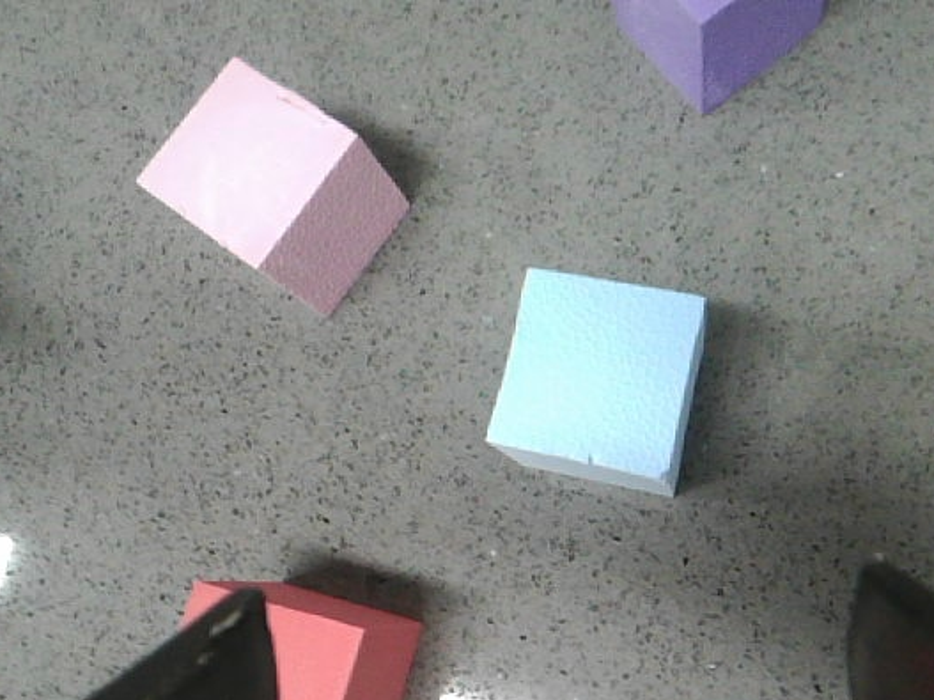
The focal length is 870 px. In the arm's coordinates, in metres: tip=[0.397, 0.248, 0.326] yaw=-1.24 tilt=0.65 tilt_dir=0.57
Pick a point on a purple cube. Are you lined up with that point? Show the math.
Purple cube: at (708, 45)
Where the gripper would land if lowered vertically: (682, 645)
Gap right in the image ≈ 0.024 m
Gap up in the image ≈ 0.203 m
Image right, in the arm's axes = (cos(yaw), sin(yaw)) = (cos(-1.24), sin(-1.24)) = (0.325, -0.946)
Image up, in the arm's axes = (-sin(yaw), cos(yaw)) = (0.946, 0.325)
Move = gap right × image right + gap up × image up = 0.024 × (0.325, -0.946) + 0.203 × (0.946, 0.325) = (0.200, 0.043) m
New position = tip + move = (0.397, 0.248) + (0.200, 0.043) = (0.597, 0.291) m
Length of the move = √(0.200² + 0.043²) = 0.205 m
Lined up (within 0.02 m)? 0.205 ≥ 0.02, so no
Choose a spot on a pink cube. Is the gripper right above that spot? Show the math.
Pink cube: at (259, 169)
Where the gripper would land if lowered vertically: (682, 645)
Gap right in the image ≈ -0.134 m
Gap up in the image ≈ 0.165 m
Image right, in the arm's axes = (cos(yaw), sin(yaw)) = (cos(-1.24), sin(-1.24)) = (0.325, -0.946)
Image up, in the arm's axes = (-sin(yaw), cos(yaw)) = (0.946, 0.325)
Move = gap right × image right + gap up × image up = -0.134 × (0.325, -0.946) + 0.165 × (0.946, 0.325) = (0.113, 0.180) m
New position = tip + move = (0.397, 0.248) + (0.113, 0.180) = (0.510, 0.428) m
Length of the move = √(0.113² + 0.180²) = 0.213 m
Lined up (within 0.02 m)? 0.213 ≥ 0.02, so no
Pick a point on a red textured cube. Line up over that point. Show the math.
Red textured cube: at (344, 654)
Where the gripper would land if lowered vertically: (682, 645)
Gap right in the image ≈ -0.099 m
Gap up in the image ≈ -0.001 m
Image right, in the arm's axes = (cos(yaw), sin(yaw)) = (cos(-1.24), sin(-1.24)) = (0.325, -0.946)
Image up, in the arm's axes = (-sin(yaw), cos(yaw)) = (0.946, 0.325)
Move = gap right × image right + gap up × image up = -0.099 × (0.325, -0.946) + (-0.001) × (0.946, 0.325) = (-0.033, 0.093) m
New position = tip + move = (0.397, 0.248) + (-0.033, 0.093) = (0.364, 0.341) m
Length of the move = √((-0.033)² + 0.093²) = 0.099 m
Already lined up (within 0.02 m)? 0.099 ≥ 0.02, so no
